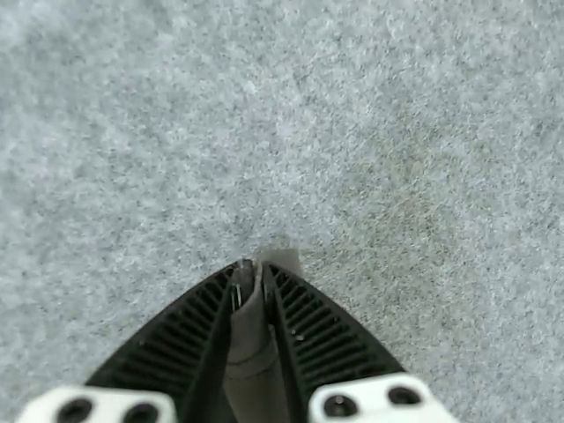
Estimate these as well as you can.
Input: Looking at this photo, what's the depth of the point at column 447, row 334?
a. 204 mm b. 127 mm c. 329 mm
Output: a
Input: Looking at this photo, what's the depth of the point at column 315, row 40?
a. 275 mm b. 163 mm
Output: b
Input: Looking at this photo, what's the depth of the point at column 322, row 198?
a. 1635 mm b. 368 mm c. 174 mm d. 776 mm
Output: c
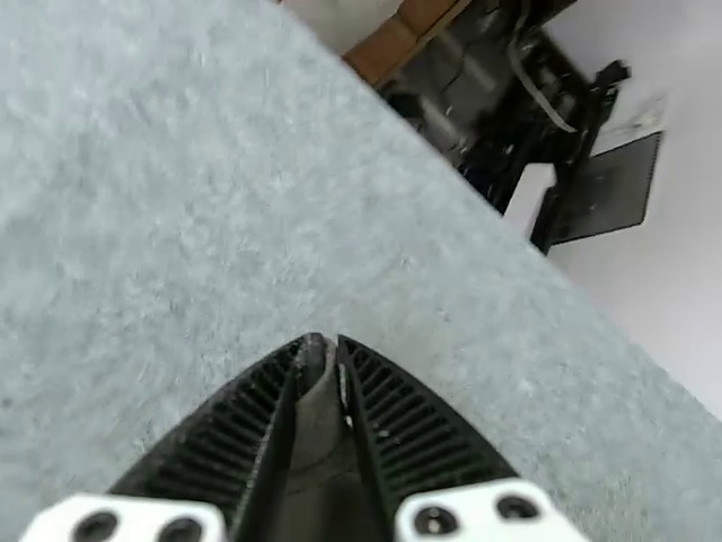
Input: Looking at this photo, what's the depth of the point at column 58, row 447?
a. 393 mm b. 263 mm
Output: b
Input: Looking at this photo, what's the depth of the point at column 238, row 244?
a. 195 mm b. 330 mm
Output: b
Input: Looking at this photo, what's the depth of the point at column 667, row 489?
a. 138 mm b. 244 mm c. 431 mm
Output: c
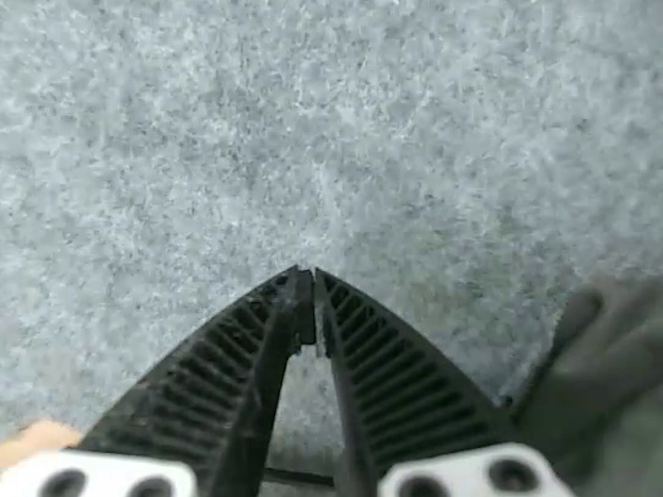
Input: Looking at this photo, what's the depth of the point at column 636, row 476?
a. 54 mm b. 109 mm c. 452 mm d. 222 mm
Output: b
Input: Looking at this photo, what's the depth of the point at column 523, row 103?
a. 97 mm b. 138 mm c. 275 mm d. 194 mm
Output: b
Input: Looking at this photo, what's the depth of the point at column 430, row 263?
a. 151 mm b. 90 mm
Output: a
